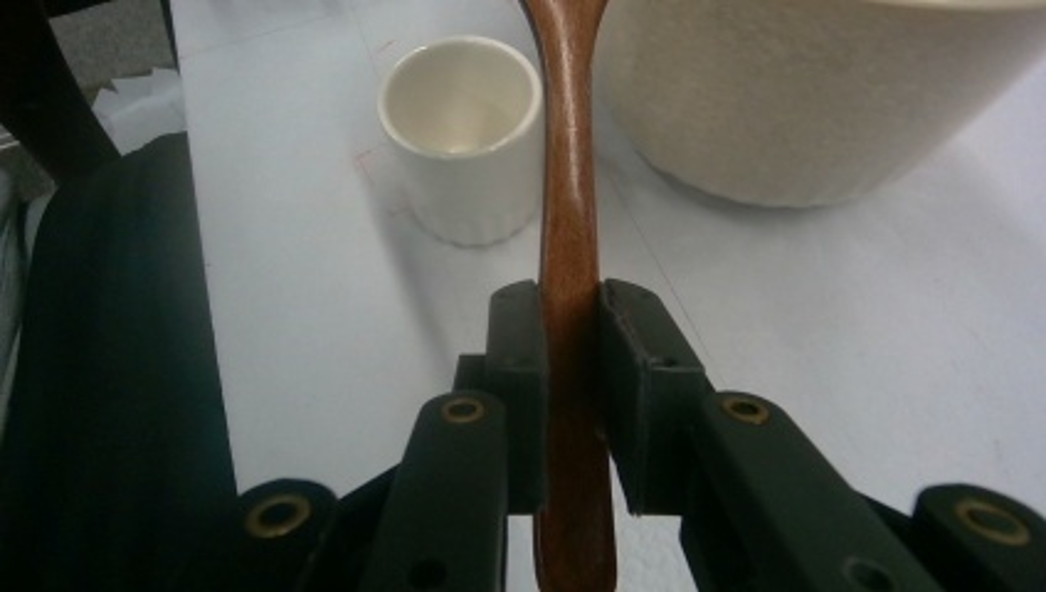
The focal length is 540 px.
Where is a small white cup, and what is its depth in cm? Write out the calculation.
Location: (460, 102)
Opposite edges: (440, 40), (507, 236)
Size in pixels = √((507 − 440)² + (236 − 40)²) = 207 px
Real size ≈ 8.5 cm
Distance from the camera = focal length × real size / size in pixels = 540 × 8.5 / 207 = 22.2 cm
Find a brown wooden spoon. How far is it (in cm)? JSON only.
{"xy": [576, 558], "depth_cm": 8.9}
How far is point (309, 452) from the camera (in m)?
0.217
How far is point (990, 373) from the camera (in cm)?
21.9
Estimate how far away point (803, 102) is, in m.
0.176
